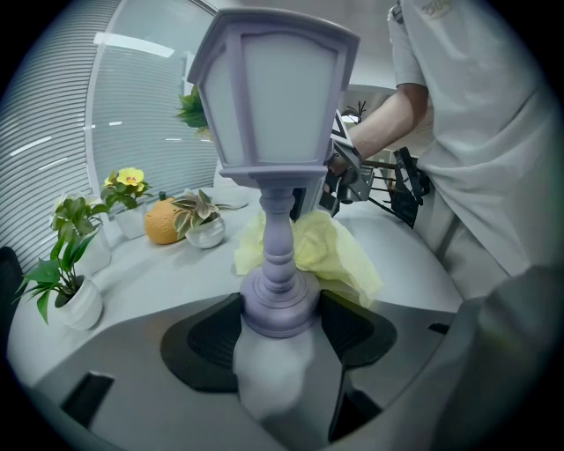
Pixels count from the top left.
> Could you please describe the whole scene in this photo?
A lilac lantern-shaped lamp stands upright between dark gripper fingers, with a crumpled yellow cloth behind it on a white table. Several potted plants and a round orange object are on the left, near window blinds. On the right, a person in a white short-sleeved top is next to some dark mechanical equipment.
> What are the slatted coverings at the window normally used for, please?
Blocking light and giving privacy.
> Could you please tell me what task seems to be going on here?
A gripper seems to be grasping or positioning an item by its base at a table.
> Tell me the distance between the lilac lantern-shaped lamp at 273,123 and the point at 322,251. In centimetres, please. Digits only.
9.1
